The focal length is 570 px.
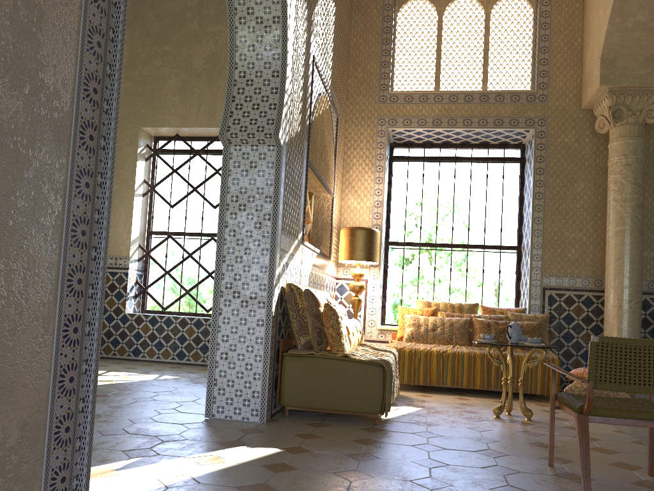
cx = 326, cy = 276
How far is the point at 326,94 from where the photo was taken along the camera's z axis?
908 cm

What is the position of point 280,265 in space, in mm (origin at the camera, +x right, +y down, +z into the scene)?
(-547, -135, 6675)

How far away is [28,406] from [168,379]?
23.4 feet

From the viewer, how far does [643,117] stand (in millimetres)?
9678

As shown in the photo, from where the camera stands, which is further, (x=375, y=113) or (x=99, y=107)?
(x=375, y=113)

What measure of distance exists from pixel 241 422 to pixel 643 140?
8245mm

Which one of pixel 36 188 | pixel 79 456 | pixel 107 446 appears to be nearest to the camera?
pixel 36 188

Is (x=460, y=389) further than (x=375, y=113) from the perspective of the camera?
No

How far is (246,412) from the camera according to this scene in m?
6.25

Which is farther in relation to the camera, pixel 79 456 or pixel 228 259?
pixel 228 259

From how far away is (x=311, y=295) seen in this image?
680cm

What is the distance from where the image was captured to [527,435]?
642 cm

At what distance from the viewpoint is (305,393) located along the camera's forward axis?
6.53 m

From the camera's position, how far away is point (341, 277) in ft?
36.9

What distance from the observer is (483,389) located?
9.49 meters

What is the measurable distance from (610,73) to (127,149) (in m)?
9.50

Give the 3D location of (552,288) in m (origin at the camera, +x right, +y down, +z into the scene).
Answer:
(4.22, 0.20, 10.60)

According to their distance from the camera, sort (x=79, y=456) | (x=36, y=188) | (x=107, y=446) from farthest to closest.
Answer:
1. (x=107, y=446)
2. (x=79, y=456)
3. (x=36, y=188)

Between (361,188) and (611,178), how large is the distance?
4.50 m

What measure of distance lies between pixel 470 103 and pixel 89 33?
9.49m

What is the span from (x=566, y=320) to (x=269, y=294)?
6.66 metres

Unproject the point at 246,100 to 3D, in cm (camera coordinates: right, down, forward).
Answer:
(-92, -202, 646)

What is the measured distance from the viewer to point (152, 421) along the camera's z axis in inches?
237
